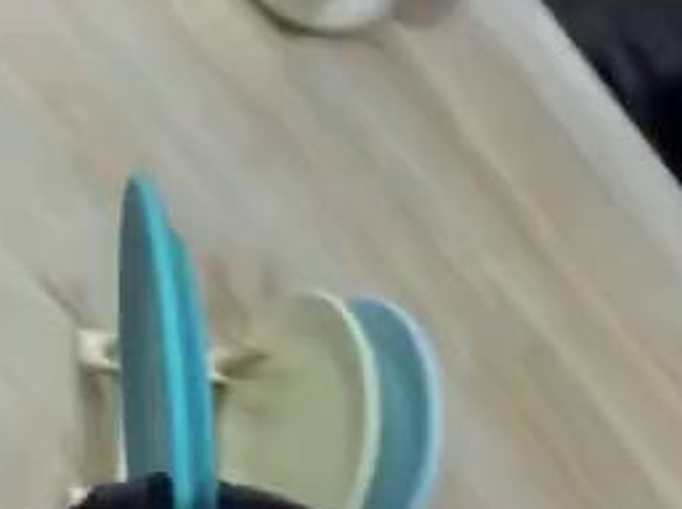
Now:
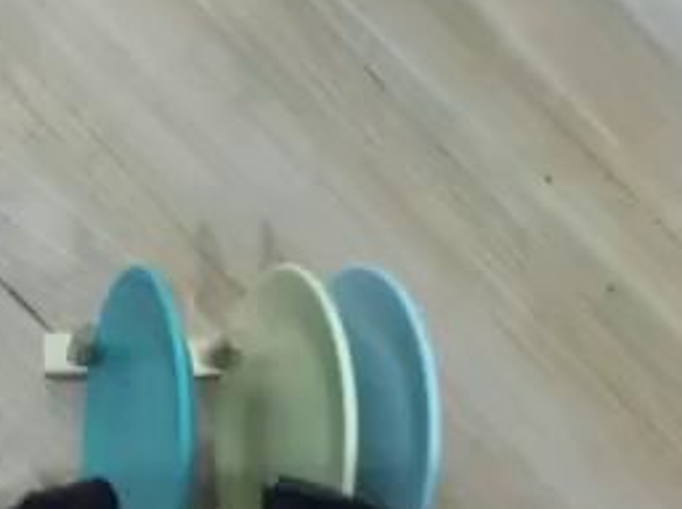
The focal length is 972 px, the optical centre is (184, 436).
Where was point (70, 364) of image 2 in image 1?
[105, 360]
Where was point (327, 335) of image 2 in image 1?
[353, 354]
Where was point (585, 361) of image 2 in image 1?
[513, 405]
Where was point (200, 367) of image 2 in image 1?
[215, 374]
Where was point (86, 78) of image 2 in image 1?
[130, 118]
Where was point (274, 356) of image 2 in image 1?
[291, 370]
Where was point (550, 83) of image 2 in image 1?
[500, 175]
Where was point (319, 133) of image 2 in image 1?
[317, 191]
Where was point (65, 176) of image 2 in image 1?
[105, 198]
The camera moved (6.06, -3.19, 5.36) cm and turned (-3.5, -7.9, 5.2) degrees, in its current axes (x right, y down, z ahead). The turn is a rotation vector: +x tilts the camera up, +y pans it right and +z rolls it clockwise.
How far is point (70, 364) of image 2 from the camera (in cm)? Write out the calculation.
Same point in image 1: (105, 360)
Lens distortion: small
Without the rotation = (105, 360) rotated by (3.5, 7.9, -5.2) degrees = (230, 302)
Disparity in x = 230 - 70 = 160 px
Pixels from centre = 230 - 184 = 46 px
Depth = (focal length * move right - pixels from centre * move ahead) / disparity = (972 * 6.06 - 46 * 5.36) / 160 = (5890.32 - 246.56) / 160 = 5643.76 / 160 = 35.3 cm
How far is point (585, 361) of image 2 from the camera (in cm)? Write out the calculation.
Same point in image 1: (513, 405)
Lens distortion: small
Without the rotation = (513, 405) rotated by (3.5, 7.9, -5.2) degrees = (665, 304)
Disparity in x = 665 - 585 = 80 px
Pixels from centre = 665 - 184 = 481 px
Depth = (focal length * move right - pixels from centre * move ahead) / disparity = (972 * 6.06 - 481 * 5.36) / 80 = (5890.32 - 2578.16) / 80 = 3312.16 / 80 = 41.4 cm
